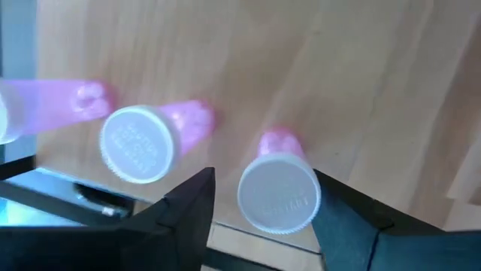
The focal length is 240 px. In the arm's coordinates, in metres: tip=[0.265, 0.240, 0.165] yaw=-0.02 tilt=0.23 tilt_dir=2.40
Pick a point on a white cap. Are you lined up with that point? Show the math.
White cap: pixel (279, 187)
Spot straight below the gripper: (264, 180)
Offset right in the image ≈ 0.008 m
Offset up in the image ≈ 0.009 m, ignoring height (the point only appears below the landing spot because of the viewpoint)
Image right, in the arm's axes = (cos(yaw), sin(yaw)) = (cos(-0.02), sin(-0.02)) = (1.000, -0.020)
Image up, in the arm's axes = (-sin(yaw), cos(yaw)) = (0.020, 1.000)
Move = offset right × image right + offset up × image up = 0.008 × (1.000, -0.020) + 0.009 × (0.020, 1.000) = (0.008, 0.009) m
Goal = tip + move = (0.265, 0.240) + (0.008, 0.009) = (0.273, 0.249) m
Length of the move = √(0.008² + 0.009²) = 0.012 m
Lined up (within 0.02 m)? 0.012 < 0.02, so yes
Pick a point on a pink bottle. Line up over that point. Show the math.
Pink bottle: pixel (43, 105)
Spot straight below the gripper: (264, 180)
Offset right in the image ≈ -0.095 m
Offset up in the image ≈ 0.033 m
Image right, in the arm's axes = (cos(yaw), sin(yaw)) = (cos(-0.02), sin(-0.02)) = (1.000, -0.020)
Image up, in the arm's axes = (-sin(yaw), cos(yaw)) = (0.020, 1.000)
Move = offset right × image right + offset up × image up = -0.095 × (1.000, -0.020) + 0.033 × (0.020, 1.000) = (-0.094, 0.035) m
Goal = tip + move = (0.265, 0.240) + (-0.094, 0.035) = (0.171, 0.275) m
Length of the move = √((-0.094)² + 0.035²) = 0.100 m
Lined up before the move (within 0.02 m)? 0.100 ≥ 0.02, so no
